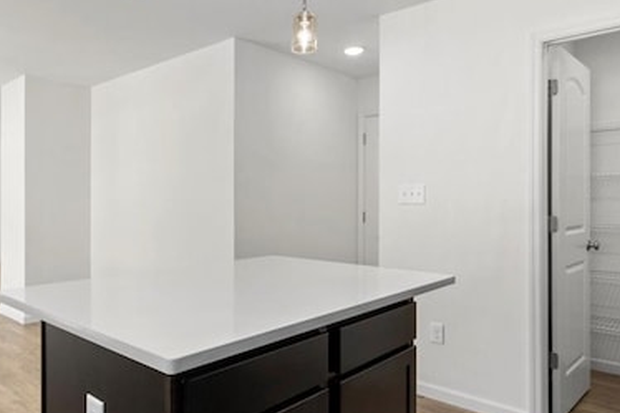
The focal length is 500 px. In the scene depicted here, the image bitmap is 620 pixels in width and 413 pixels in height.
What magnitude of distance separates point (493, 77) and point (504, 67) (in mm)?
77

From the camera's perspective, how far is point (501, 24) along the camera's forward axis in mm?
3002

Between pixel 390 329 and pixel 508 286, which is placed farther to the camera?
pixel 508 286

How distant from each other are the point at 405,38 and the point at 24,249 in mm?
4108

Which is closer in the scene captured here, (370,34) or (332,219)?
(370,34)

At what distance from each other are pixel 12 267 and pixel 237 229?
2.95m

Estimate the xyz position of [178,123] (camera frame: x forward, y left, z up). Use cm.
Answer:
(425, 117, 73)

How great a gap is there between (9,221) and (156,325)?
487 cm

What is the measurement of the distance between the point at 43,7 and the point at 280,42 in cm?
172

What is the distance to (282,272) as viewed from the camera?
2121 mm

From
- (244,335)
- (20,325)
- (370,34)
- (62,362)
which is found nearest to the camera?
(244,335)

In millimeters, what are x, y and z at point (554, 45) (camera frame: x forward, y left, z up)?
(2951, -1314, 883)

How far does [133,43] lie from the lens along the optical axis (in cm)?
385

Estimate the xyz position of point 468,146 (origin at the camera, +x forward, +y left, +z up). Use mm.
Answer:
(3110, -914, 354)

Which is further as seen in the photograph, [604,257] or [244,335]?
[604,257]

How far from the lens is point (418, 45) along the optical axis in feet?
10.9

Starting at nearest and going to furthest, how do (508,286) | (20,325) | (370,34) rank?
(508,286)
(370,34)
(20,325)

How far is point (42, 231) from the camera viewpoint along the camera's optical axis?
16.1 ft

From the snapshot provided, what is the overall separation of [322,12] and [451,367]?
2409 mm

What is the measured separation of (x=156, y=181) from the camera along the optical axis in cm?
450

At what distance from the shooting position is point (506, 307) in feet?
9.81

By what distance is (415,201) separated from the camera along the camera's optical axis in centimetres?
331

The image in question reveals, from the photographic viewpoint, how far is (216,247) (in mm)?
3907
